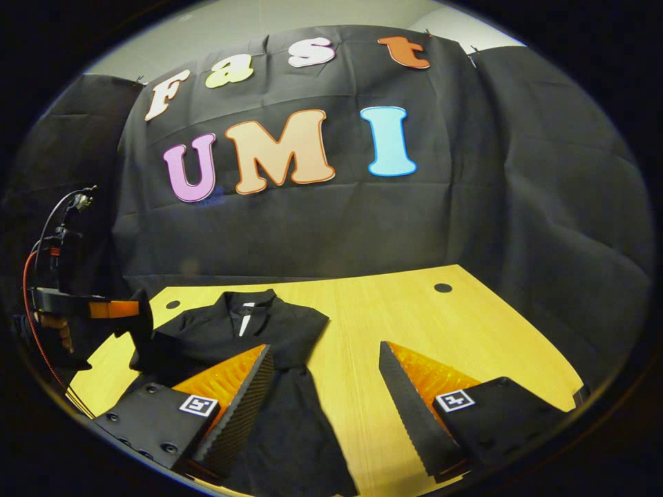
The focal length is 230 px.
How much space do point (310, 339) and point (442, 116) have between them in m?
0.911

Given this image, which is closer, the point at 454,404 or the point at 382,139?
the point at 454,404

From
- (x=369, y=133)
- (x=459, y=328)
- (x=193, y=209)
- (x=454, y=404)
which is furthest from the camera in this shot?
(x=193, y=209)

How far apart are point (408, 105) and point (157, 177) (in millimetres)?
1071

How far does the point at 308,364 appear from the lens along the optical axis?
339mm

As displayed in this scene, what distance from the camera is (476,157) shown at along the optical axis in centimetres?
66.1

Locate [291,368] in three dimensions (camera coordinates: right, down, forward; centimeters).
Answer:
(-6.7, 22.7, 33.0)

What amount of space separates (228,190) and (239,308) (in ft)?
1.674

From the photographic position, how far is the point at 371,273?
0.822 m

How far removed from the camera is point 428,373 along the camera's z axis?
0.093 metres

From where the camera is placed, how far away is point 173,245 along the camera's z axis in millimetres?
846

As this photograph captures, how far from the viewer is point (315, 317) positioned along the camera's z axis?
49.0 centimetres

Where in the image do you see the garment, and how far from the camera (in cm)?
(228,330), 45.7 cm

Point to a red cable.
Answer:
[31,323]

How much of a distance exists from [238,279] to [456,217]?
0.892m

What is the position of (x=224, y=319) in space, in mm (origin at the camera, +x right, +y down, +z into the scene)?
(-270, 198, 505)

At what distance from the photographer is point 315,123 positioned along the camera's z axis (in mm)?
676

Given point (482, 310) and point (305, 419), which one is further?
point (482, 310)

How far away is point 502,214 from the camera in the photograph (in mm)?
711

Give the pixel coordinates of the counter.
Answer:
[470, 338]
